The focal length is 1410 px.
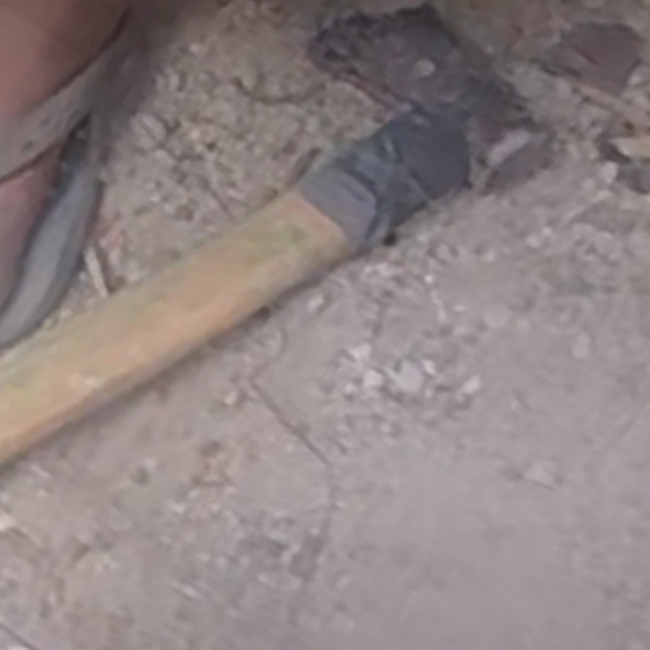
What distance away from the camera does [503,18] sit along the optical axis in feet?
1.96

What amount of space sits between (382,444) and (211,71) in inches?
6.62

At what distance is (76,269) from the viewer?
0.54 meters

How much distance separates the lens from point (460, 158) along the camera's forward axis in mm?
551

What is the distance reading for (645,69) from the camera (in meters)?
0.60

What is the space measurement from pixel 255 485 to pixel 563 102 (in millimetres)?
204

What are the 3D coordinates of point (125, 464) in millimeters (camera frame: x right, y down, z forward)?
(-75, 52, 529)

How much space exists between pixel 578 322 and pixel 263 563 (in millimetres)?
153

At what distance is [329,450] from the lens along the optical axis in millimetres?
530

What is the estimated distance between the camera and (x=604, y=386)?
548 millimetres

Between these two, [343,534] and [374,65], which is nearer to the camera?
[343,534]

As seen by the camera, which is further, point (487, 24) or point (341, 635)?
point (487, 24)

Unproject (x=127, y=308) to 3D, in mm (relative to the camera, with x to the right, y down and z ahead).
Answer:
(-72, -6, 514)

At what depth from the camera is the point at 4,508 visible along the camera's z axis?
515 mm

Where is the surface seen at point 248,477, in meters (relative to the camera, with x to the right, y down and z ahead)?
(-0.029, 0.057, 0.527)

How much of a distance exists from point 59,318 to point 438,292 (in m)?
0.15

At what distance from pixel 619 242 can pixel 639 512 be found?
107 mm

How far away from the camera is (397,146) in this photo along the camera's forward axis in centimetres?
53.8

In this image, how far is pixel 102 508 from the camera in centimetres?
52.4

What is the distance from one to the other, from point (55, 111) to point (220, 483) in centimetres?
15.1

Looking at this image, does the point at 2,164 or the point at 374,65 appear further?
the point at 374,65
